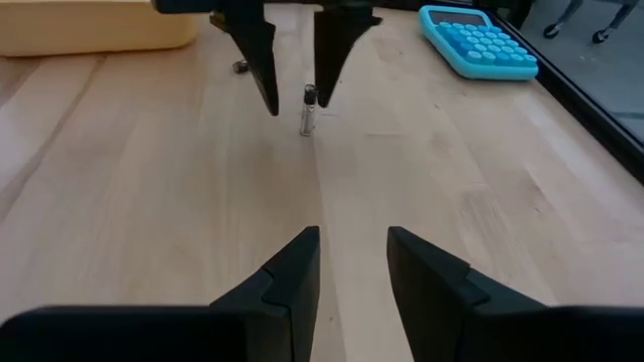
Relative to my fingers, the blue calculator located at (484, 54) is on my right.
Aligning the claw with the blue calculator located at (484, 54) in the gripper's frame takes 6.8 inches right and 2.4 inches up.
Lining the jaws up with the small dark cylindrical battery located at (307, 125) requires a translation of 0.9 inches left and 0.2 inches up.
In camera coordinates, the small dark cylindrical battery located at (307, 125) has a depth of 10.4 inches.
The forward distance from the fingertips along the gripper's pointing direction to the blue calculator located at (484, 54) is 11.9 inches.
